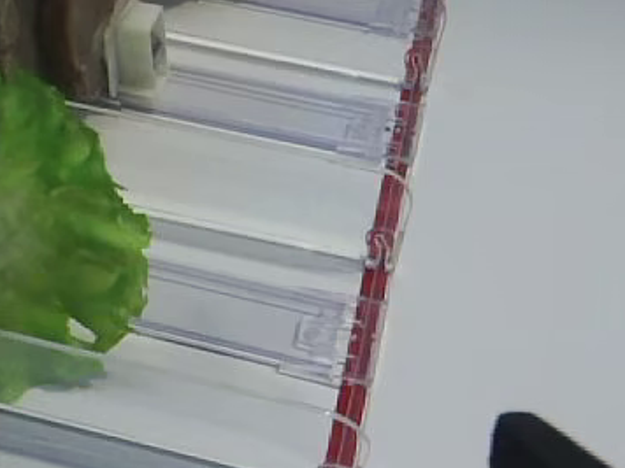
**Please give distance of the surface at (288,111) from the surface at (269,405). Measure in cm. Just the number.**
16.1

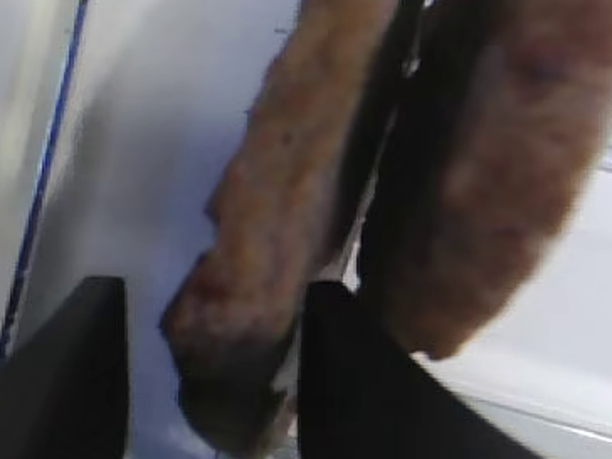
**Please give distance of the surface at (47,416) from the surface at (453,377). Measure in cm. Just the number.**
13.4

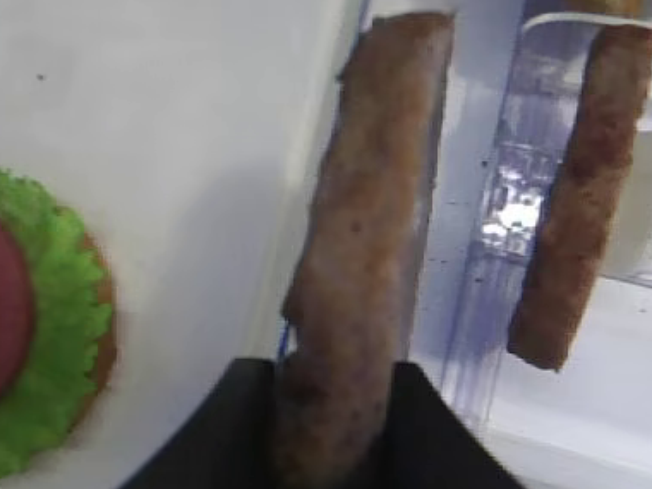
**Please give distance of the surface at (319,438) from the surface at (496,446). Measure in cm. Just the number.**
18.1

